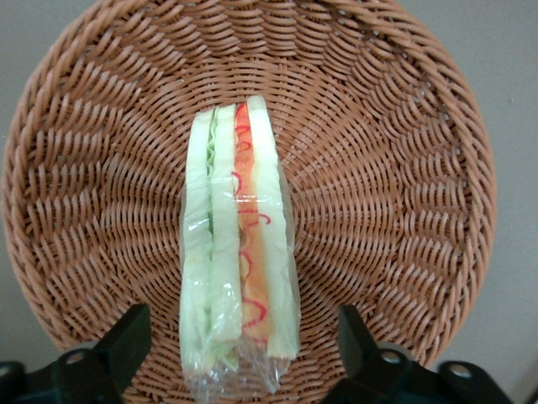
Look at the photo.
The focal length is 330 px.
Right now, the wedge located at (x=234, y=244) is 4.2 cm from the gripper tips.
